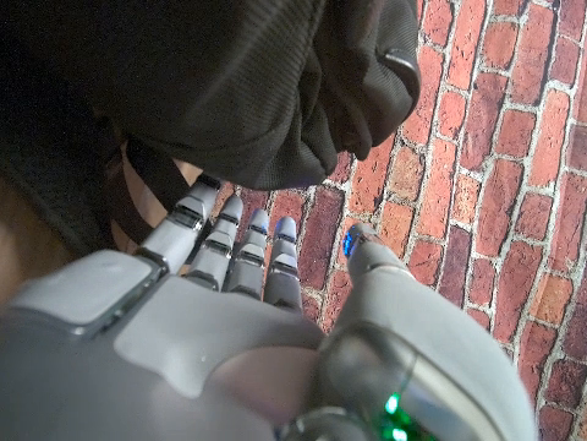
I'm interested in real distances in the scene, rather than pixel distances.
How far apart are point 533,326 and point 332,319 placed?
408 mm

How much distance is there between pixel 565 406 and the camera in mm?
586

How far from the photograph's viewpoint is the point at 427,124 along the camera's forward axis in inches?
22.12

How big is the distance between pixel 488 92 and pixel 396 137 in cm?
21.8

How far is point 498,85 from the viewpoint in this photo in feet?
1.955

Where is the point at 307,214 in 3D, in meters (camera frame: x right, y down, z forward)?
(0.025, -0.009, 0.527)

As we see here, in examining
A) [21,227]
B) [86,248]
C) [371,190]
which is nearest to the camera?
[21,227]

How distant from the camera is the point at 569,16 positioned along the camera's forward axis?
2.021ft

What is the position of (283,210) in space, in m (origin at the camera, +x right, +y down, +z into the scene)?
(-0.022, -0.018, 0.521)

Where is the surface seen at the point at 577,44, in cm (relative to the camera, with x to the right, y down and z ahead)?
(56.6, -32.5, 61.4)

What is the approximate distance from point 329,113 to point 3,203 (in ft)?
0.534

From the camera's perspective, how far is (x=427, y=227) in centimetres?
55.5

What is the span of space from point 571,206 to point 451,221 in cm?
23.8

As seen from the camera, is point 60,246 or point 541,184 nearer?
point 60,246

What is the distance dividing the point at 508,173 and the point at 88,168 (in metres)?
0.701

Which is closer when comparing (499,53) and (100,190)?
(100,190)

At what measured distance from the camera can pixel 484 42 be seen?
0.595m

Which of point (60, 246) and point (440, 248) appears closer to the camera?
point (60, 246)

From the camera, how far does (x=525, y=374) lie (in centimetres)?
58.5

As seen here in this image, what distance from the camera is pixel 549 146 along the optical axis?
593mm

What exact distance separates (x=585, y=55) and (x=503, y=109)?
0.193 metres

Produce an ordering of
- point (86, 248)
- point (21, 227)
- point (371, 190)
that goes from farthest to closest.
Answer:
point (371, 190)
point (86, 248)
point (21, 227)

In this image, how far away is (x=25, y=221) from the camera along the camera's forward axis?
11.6cm
